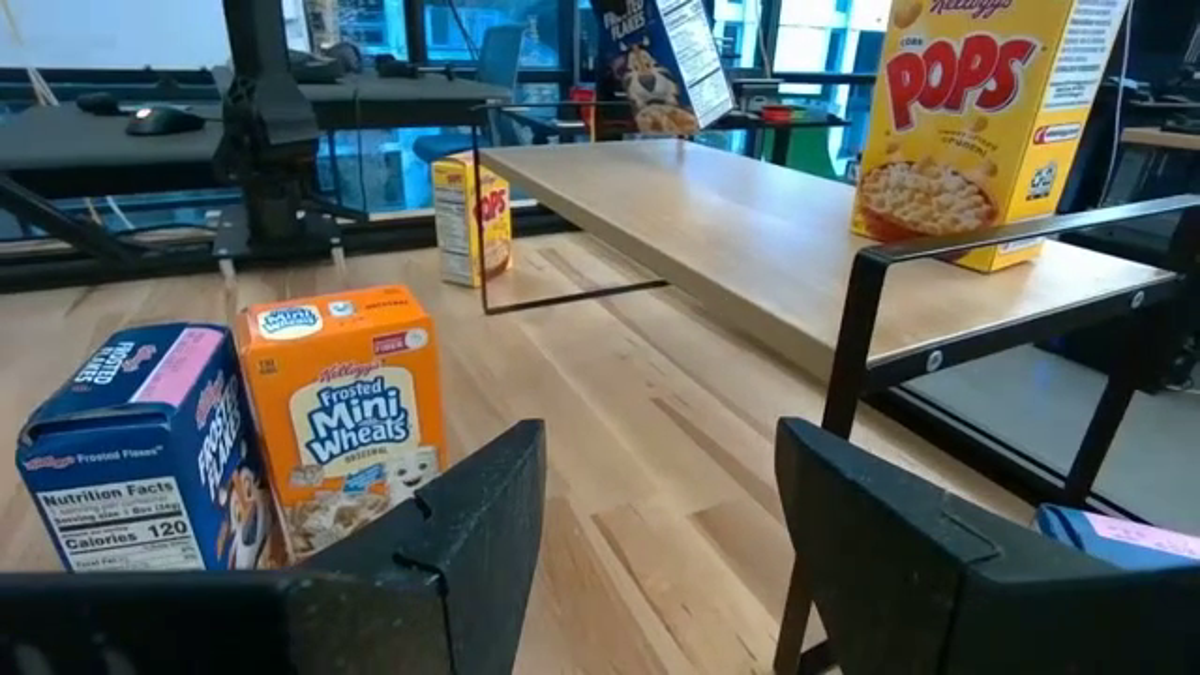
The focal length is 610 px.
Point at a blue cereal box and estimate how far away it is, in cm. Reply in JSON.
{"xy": [660, 57], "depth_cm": 43.4}
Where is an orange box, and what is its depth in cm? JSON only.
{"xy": [340, 347], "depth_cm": 24.5}
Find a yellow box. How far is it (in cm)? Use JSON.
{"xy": [989, 62], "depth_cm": 23.3}
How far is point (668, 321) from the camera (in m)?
0.563
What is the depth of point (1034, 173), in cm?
23.9
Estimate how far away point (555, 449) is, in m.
0.381
